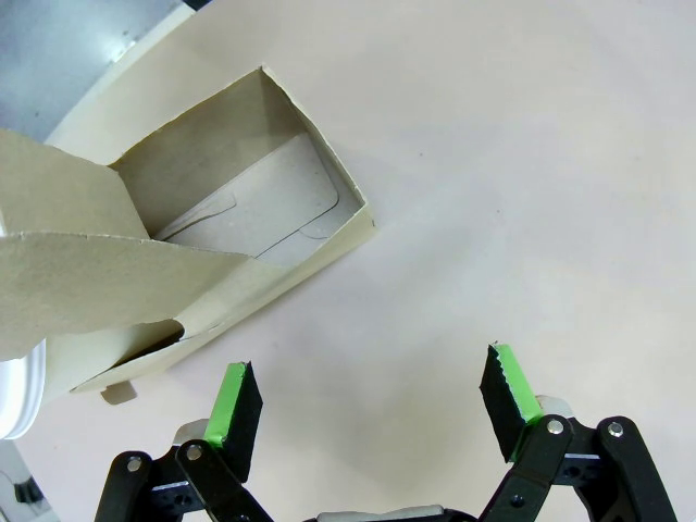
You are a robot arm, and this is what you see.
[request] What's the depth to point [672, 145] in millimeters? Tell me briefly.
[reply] Maybe 213 mm.
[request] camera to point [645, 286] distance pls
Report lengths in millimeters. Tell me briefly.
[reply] Around 213 mm.
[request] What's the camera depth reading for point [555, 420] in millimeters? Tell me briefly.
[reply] Around 88 mm.
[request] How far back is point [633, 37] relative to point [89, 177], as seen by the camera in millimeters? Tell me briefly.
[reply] Around 83 mm deeper.
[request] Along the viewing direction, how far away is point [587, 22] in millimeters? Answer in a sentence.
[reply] It's roughly 227 mm from the lens.
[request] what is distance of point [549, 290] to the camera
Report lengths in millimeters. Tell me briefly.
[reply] Roughly 223 mm.
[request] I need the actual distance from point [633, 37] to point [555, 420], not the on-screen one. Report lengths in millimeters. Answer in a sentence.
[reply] I get 318 mm.
